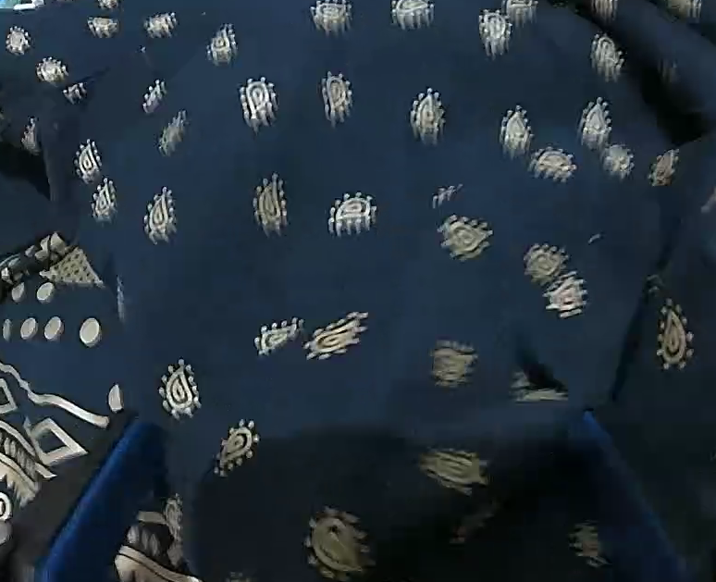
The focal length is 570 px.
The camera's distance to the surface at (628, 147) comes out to 14.0cm.
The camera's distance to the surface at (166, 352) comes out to 12.9cm.
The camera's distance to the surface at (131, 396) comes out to 13.0cm.
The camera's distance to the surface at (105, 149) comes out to 15.6cm.
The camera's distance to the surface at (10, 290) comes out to 19.4cm.
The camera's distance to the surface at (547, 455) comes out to 10.1cm.
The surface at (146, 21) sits 16.3cm from the camera.
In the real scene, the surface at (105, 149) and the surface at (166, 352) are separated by 7.0cm, point to point.
